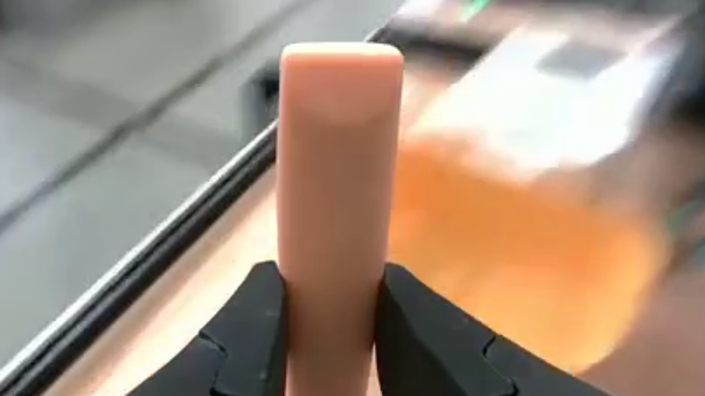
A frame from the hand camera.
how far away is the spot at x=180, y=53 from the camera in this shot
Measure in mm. 2577
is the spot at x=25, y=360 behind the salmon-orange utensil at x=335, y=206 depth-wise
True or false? true
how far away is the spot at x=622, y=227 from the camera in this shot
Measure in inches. 15.7
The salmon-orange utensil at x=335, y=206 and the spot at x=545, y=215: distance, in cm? 37.0
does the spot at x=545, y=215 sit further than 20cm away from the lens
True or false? true
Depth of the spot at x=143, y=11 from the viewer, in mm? 2963
